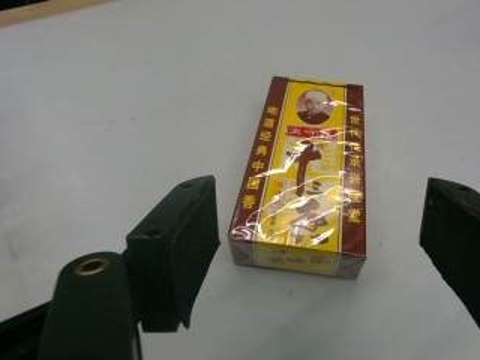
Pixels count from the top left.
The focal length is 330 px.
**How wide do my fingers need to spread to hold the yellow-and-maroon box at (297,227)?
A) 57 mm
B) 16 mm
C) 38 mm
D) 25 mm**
A

